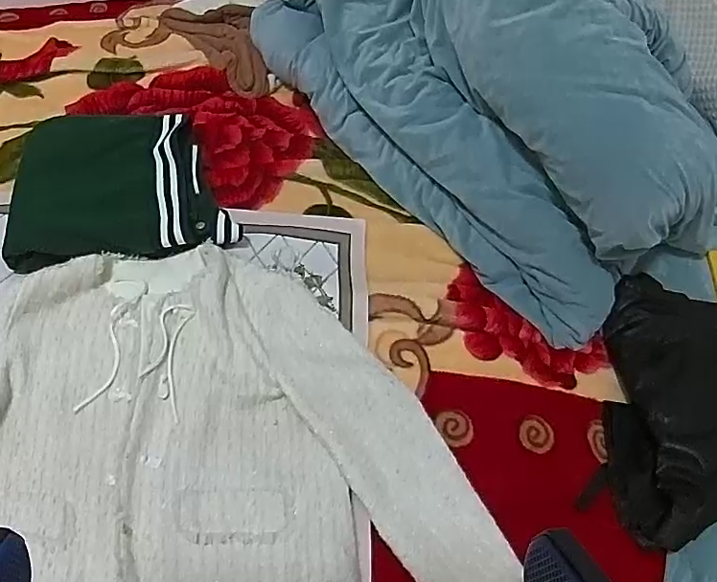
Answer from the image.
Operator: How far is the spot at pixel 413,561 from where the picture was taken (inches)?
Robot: Approx. 27.7 inches.
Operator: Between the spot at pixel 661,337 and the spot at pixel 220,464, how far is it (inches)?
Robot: Approx. 30.1 inches.
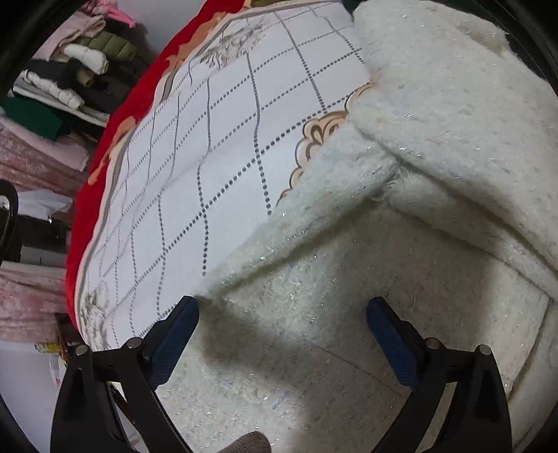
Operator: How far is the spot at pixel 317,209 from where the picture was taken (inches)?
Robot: Approx. 4.4 inches.
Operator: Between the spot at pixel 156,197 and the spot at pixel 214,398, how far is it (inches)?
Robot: Approx. 8.0 inches.
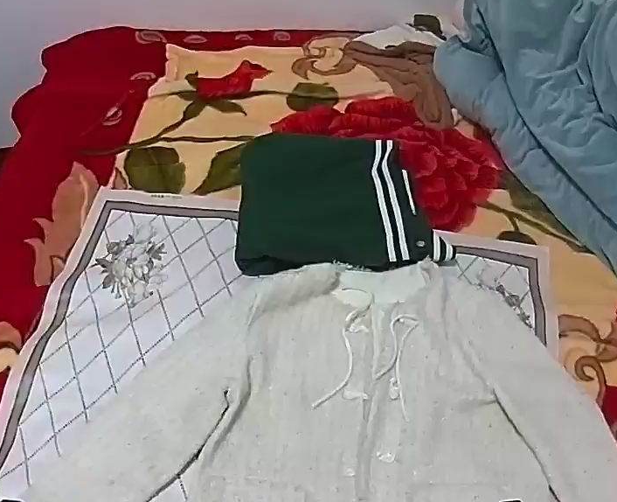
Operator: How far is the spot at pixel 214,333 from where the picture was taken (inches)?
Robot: Approx. 31.9 inches.
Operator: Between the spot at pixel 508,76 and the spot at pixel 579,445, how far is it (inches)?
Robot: Approx. 30.4 inches.
